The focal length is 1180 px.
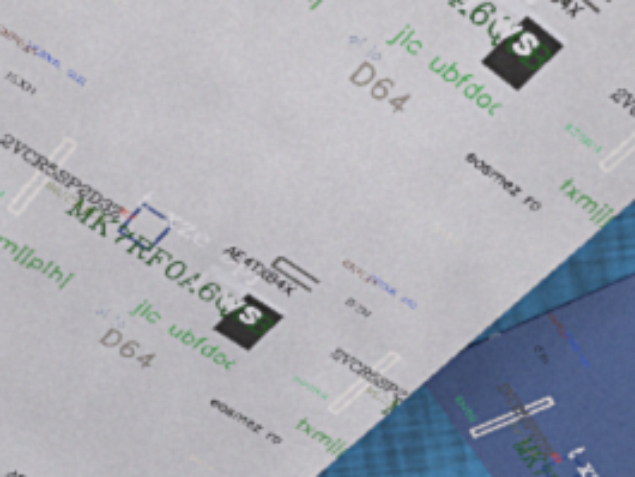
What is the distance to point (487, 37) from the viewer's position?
6.62 inches

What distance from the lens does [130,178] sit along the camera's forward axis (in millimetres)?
184

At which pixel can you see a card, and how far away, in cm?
[624, 447], 23.0 cm

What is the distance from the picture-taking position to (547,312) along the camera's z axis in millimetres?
211

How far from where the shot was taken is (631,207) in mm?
199

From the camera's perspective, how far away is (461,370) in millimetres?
219

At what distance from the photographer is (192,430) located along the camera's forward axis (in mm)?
214

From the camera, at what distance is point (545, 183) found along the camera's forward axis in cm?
18.2

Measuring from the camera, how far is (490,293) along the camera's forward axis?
7.69 inches
